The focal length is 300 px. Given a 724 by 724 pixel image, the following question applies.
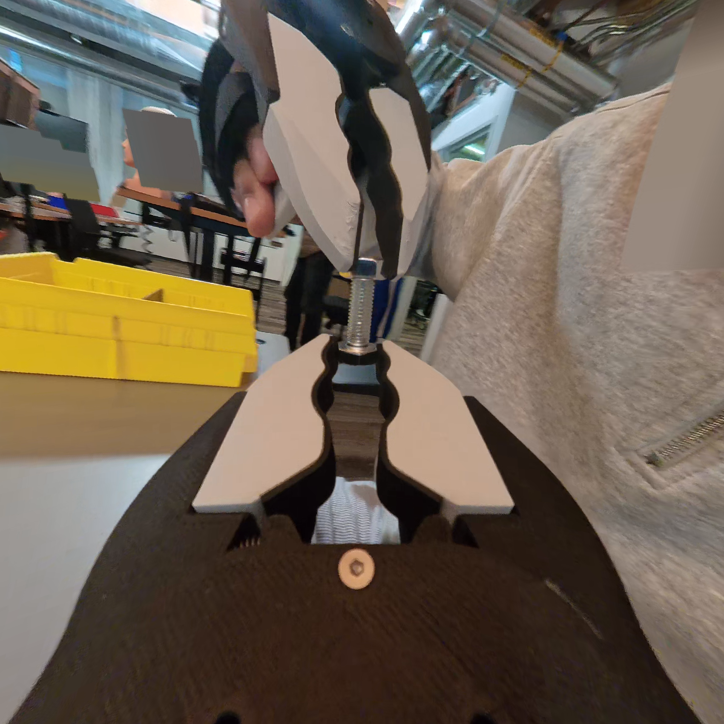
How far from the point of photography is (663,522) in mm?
151

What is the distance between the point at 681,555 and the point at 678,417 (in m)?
0.07

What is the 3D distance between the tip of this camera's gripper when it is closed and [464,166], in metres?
0.32

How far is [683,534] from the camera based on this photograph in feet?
0.48

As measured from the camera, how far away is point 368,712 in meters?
0.04

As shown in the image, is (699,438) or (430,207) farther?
(430,207)

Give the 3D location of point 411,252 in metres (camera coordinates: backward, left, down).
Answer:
(-0.122, -0.020, -0.044)

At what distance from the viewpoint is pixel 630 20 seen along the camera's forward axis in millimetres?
2071

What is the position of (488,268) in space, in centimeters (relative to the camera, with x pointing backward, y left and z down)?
(-28.0, -11.6, -8.6)

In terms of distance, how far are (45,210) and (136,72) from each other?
3.65 metres

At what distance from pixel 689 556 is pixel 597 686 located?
6.75 inches

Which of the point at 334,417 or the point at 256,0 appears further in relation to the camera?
the point at 334,417

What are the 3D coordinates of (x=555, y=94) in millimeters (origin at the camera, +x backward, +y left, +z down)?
(-2334, -1488, -2053)

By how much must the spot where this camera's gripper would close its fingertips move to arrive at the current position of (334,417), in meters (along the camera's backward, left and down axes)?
(-1.699, 0.167, 0.349)

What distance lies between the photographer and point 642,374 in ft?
0.55

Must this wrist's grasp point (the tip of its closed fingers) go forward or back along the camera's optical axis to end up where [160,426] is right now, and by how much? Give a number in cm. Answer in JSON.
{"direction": "forward", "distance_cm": 15.6}

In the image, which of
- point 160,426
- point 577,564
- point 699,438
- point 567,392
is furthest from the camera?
point 160,426

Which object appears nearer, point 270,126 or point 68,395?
point 270,126

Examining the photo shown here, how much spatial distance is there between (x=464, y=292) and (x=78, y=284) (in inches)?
21.87

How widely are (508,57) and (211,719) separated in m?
3.22

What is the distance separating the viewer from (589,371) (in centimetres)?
19.6

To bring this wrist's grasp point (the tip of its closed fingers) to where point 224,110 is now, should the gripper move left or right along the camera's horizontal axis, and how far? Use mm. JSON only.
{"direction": "left", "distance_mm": 53}

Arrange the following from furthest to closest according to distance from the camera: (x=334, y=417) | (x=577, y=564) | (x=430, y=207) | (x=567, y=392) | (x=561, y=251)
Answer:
(x=334, y=417)
(x=430, y=207)
(x=561, y=251)
(x=567, y=392)
(x=577, y=564)

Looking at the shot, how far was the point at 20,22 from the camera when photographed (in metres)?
4.17

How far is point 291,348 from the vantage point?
2540mm

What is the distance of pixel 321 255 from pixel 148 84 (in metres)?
5.48

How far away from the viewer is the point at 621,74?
2285mm
